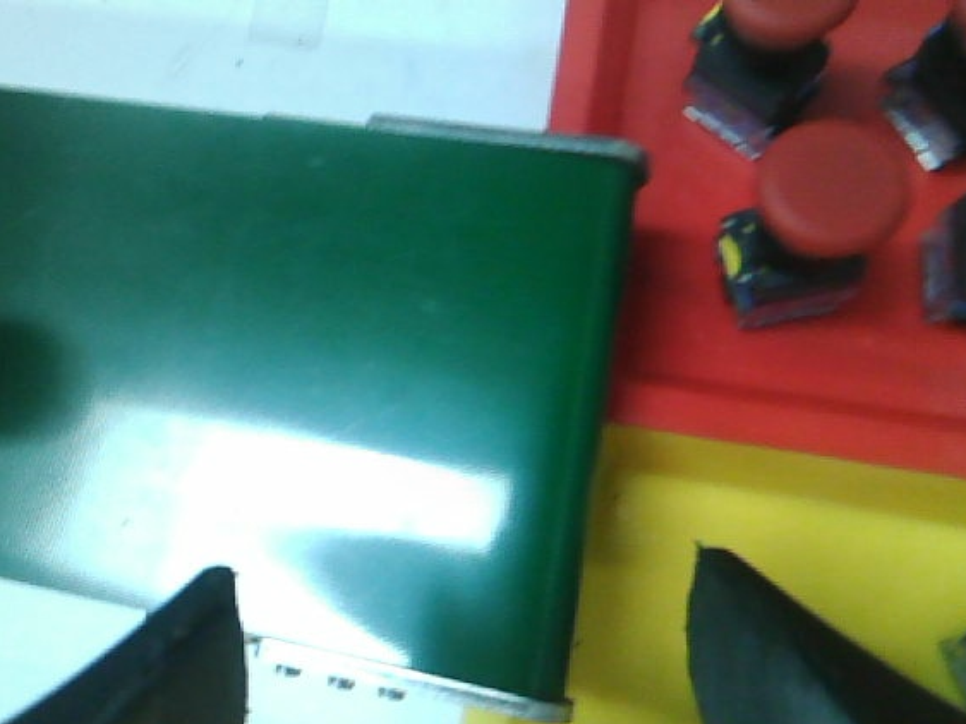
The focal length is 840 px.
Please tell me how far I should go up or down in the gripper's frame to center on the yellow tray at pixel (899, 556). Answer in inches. down 2.8 inches
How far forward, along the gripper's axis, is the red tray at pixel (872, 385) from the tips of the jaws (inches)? 6.4 inches
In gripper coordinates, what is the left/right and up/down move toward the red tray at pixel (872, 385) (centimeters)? right 13.0 centimeters, down 2.4 centimeters
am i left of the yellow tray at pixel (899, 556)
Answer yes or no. yes
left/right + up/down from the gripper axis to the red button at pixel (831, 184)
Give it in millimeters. right 91 millimeters, up 44 millimeters
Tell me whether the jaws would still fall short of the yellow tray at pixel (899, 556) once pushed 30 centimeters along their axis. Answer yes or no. no
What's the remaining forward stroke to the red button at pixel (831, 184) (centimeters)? 12.5 centimeters
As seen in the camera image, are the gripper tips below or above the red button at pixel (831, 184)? below
